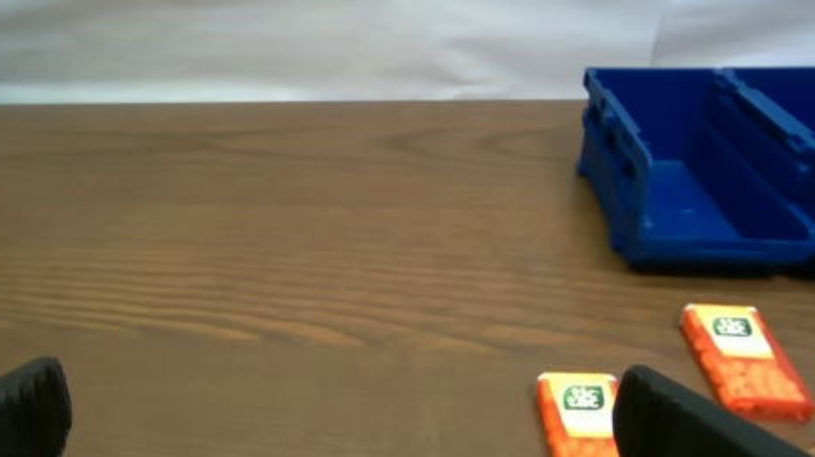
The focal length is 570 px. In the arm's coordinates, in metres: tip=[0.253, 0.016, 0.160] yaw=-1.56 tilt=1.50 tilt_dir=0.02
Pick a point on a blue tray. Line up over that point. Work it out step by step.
Blue tray: at (735, 189)
Spot straight below the gripper: below the image
Error right in the image ≈ 0.255 m
Error up in the image ≈ 0.288 m
Image right, in the arm's axes = (cos(yaw), sin(yaw)) = (cos(-1.56), sin(-1.56)) = (0.011, -1.000)
Image up, in the arm's axes = (-sin(yaw), cos(yaw)) = (1.000, 0.011)
Move = error right × image right + error up × image up = 0.255 × (0.011, -1.000) + 0.288 × (1.000, 0.011) = (0.291, -0.252) m
Target = tip + move = (0.253, 0.016) + (0.291, -0.252) = (0.544, -0.236) m
Length of the move = √(0.291² + (-0.252)²) = 0.385 m
Lined up before moving (within 0.02 m)? 0.385 ≥ 0.02, so no
